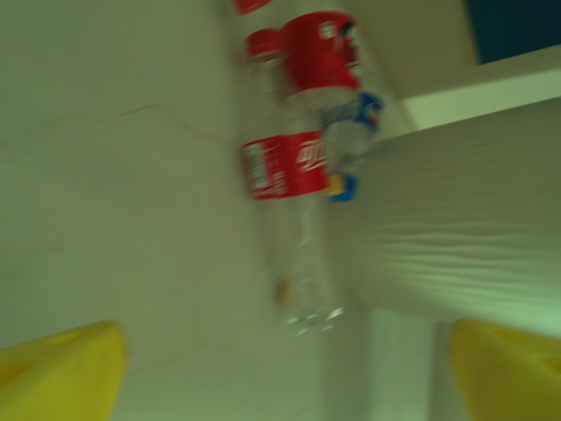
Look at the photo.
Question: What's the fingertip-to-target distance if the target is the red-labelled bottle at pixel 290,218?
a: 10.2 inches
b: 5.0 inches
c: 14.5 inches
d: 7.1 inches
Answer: d

